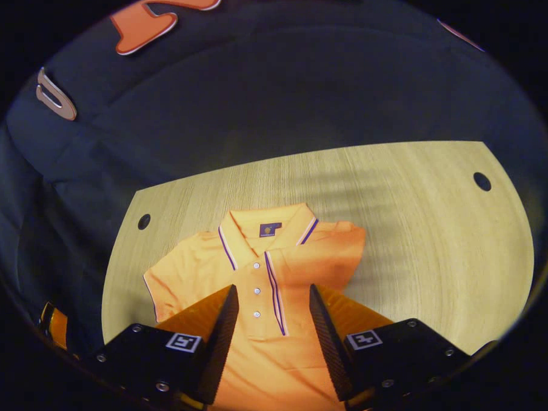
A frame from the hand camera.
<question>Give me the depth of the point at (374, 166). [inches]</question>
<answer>About 12.9 inches from the camera.</answer>
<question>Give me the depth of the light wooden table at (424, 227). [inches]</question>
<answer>About 9.1 inches from the camera.</answer>
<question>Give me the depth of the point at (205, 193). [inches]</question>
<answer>About 15.8 inches from the camera.</answer>
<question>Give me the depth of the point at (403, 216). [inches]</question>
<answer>About 10.0 inches from the camera.</answer>
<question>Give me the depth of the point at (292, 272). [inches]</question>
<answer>About 9.5 inches from the camera.</answer>
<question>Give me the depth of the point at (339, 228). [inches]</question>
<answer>About 10.4 inches from the camera.</answer>
